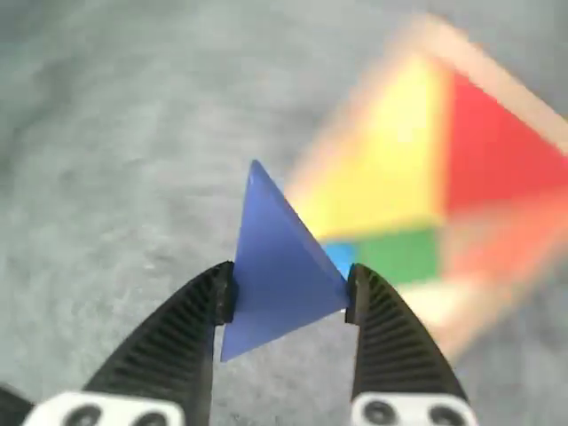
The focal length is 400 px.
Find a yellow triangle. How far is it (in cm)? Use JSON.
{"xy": [383, 186], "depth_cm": 16.5}
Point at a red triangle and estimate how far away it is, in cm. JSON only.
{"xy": [501, 161], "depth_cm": 16.1}
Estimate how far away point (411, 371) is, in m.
0.09
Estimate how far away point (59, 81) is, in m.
0.15
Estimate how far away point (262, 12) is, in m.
0.14
